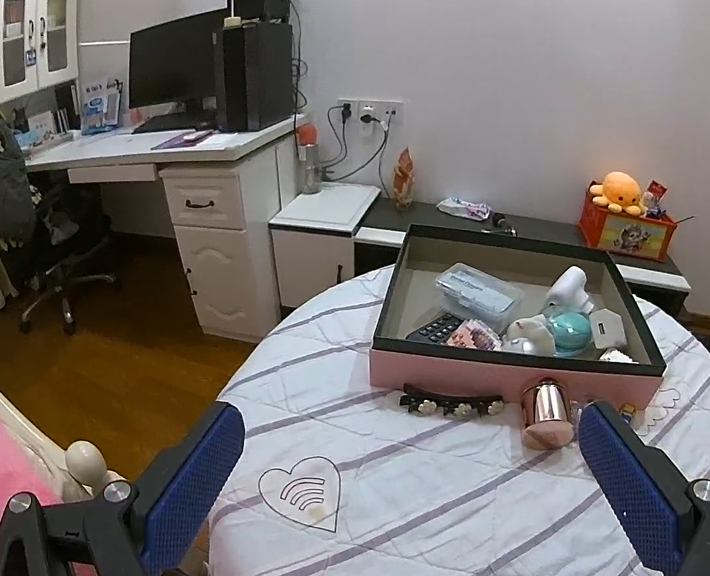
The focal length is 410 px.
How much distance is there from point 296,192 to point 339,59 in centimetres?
54.0

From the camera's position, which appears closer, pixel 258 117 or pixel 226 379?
pixel 258 117

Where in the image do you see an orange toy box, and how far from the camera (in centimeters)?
[628, 234], 116.7 centimeters

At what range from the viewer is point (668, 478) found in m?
0.06

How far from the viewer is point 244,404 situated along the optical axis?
35.3 centimetres

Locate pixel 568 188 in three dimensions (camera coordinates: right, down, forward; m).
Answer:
(0.810, -0.386, 1.363)

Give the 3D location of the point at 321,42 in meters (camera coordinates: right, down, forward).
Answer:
(-0.155, -0.927, 1.332)

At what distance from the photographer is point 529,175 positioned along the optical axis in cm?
138.8

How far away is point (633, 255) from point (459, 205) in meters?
0.69

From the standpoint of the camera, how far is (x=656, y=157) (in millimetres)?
1175

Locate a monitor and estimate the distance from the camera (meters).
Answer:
(175,66), 1.356 meters

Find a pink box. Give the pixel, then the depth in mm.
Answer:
[484,372], 336 mm

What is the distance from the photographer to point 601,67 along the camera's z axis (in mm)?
1086

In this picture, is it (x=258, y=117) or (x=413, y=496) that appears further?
(x=258, y=117)

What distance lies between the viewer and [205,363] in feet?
4.60

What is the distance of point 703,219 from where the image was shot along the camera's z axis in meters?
1.21

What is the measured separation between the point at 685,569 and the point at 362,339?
0.39 metres

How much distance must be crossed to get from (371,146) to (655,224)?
1105 mm

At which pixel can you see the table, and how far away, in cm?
(418, 546), 23.9 cm

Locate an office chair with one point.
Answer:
(50, 237)

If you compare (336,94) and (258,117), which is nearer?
(258,117)

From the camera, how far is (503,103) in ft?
4.19
